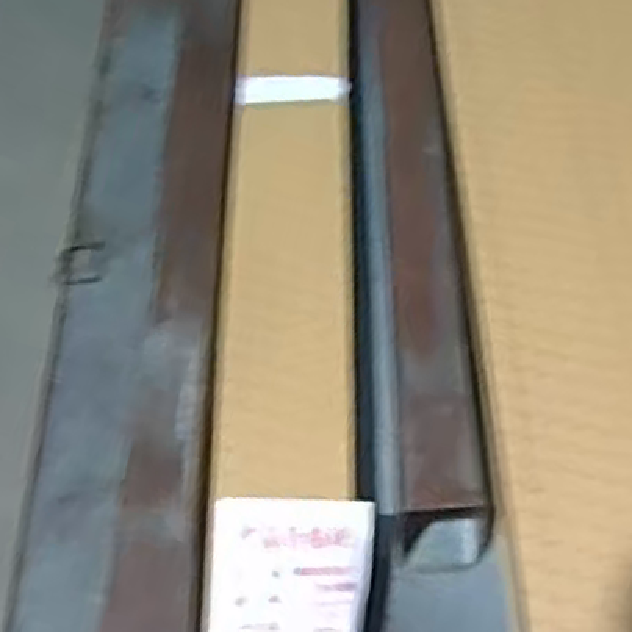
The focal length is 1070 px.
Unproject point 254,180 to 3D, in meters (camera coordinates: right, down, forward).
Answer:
(-0.039, -0.085, 0.684)

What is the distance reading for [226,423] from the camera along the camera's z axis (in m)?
0.574

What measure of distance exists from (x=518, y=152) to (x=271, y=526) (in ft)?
0.989

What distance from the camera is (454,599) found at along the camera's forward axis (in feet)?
1.832

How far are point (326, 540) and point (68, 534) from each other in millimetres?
165

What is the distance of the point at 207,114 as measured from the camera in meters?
0.709

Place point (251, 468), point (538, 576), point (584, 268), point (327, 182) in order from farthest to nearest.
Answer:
point (327, 182) → point (584, 268) → point (251, 468) → point (538, 576)

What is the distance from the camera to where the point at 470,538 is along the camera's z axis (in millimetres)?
576

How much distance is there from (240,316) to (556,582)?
23.4 centimetres

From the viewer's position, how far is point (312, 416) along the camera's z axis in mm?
570

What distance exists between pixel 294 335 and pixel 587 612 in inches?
8.69

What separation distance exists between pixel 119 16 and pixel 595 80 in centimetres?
39.2

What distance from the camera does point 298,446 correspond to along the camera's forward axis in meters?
0.560

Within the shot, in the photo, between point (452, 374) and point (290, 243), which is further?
point (290, 243)

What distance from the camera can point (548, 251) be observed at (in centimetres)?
62.8

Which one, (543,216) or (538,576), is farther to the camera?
(543,216)

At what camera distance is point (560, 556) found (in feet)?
1.675

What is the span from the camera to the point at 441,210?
0.646 m

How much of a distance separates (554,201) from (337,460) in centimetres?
22.4

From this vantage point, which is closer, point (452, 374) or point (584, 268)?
point (452, 374)

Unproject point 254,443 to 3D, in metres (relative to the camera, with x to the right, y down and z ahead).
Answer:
(-0.033, 0.068, 0.564)

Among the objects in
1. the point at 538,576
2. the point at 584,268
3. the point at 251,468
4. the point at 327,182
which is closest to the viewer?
the point at 538,576

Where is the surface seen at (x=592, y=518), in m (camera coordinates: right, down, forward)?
(0.137, 0.100, 0.521)
